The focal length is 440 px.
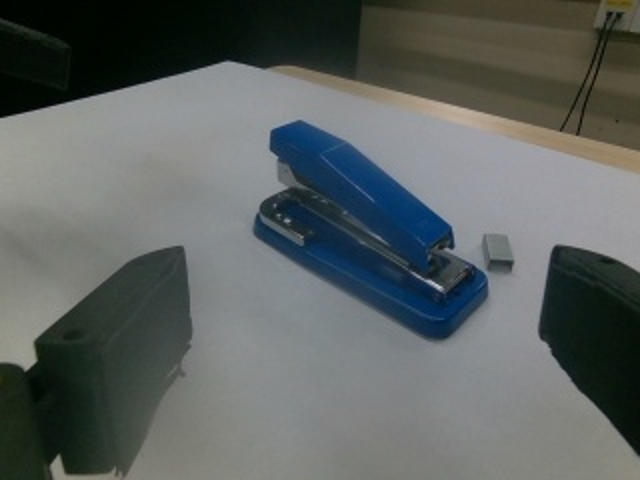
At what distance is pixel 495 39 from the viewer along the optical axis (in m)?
1.308

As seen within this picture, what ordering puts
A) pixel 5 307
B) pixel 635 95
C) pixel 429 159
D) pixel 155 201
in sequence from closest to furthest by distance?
pixel 5 307 < pixel 155 201 < pixel 429 159 < pixel 635 95

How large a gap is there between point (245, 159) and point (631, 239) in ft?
0.877

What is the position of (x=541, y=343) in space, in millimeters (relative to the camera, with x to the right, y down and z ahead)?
(97, 45, 189)

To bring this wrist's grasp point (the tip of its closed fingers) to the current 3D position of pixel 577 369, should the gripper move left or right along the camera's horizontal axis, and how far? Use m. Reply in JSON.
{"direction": "right", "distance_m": 0.040}

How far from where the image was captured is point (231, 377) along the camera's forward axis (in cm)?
18.1

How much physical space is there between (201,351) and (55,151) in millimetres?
274

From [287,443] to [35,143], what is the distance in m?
0.362

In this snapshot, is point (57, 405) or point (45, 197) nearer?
point (57, 405)

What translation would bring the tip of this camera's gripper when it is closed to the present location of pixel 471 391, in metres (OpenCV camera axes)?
(0.049, 0.054, 0.059)

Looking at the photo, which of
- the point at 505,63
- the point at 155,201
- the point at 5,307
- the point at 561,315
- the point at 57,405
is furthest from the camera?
the point at 505,63

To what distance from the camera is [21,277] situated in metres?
0.236

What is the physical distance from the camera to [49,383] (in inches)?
2.46

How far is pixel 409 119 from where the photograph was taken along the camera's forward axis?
16.06 inches

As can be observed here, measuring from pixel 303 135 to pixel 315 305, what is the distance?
91 millimetres

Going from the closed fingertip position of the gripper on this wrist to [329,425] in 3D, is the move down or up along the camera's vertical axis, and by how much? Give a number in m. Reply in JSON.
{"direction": "down", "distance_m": 0.063}

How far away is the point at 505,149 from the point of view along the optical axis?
349 millimetres

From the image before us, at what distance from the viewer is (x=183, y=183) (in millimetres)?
316

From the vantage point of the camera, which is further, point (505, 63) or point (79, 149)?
point (505, 63)

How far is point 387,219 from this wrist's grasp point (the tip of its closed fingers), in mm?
92

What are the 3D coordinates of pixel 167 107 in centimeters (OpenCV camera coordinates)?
(-15.8, -13.8, 45.0)

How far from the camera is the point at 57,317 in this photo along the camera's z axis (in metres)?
0.211

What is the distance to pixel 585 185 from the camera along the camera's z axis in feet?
0.983

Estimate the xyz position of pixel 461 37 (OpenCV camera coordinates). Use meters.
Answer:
(0.449, -0.646, 1.366)

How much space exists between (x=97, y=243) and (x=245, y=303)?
10.9 cm

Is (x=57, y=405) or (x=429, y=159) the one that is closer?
(x=57, y=405)

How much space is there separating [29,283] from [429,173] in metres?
0.261
